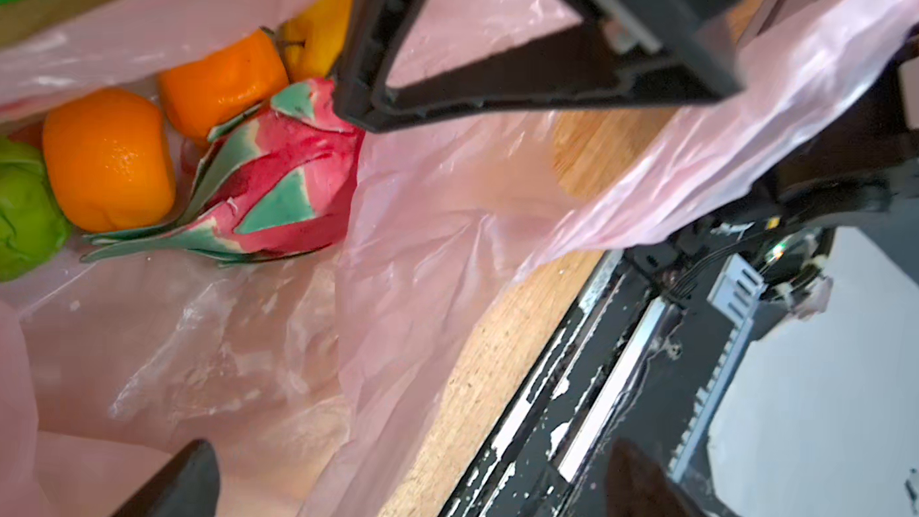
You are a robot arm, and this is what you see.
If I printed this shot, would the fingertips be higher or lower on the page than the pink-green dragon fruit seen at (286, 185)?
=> lower
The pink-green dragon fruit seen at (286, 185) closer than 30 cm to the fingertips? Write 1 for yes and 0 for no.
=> 1
